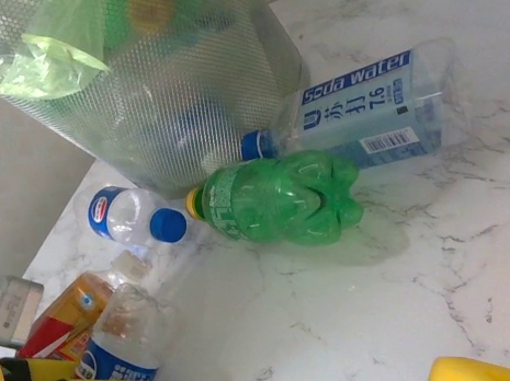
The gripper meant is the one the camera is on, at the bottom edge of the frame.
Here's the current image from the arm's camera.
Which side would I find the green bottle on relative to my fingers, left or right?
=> right
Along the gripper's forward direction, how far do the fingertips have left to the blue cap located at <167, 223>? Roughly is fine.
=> around 271 mm
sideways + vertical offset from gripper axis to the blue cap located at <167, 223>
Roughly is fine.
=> 43 mm left, 97 mm down
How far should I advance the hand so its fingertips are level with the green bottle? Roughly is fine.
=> around 173 mm
